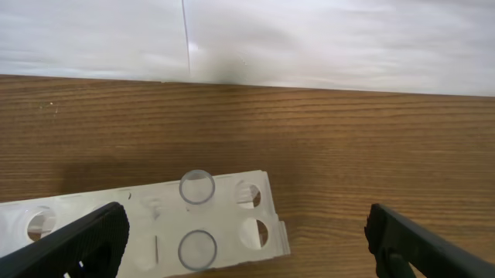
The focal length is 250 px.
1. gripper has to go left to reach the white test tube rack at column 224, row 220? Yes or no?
yes
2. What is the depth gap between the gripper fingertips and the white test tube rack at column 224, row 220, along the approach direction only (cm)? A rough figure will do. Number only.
4
